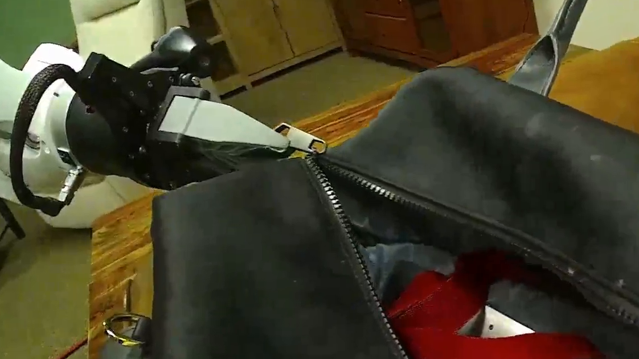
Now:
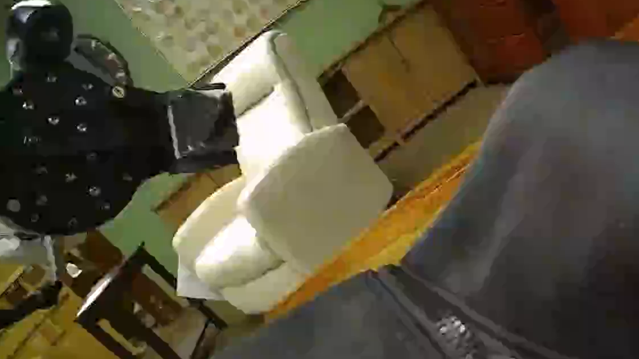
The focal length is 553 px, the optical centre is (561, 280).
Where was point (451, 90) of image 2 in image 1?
[315, 50]
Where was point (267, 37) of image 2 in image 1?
out of view
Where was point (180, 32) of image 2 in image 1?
out of view
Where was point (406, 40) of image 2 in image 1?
out of view
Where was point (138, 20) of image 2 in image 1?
out of view
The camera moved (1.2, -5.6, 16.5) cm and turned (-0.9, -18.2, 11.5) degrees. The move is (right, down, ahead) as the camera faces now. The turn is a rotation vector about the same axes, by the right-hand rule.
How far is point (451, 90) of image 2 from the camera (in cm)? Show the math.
In image 1: (315, 50)
Lens distortion: too large to triangulate
Depth: about 384.1 cm
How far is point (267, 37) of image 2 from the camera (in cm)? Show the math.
In image 1: out of view, so can't triangulate
Depth: about 243.0 cm
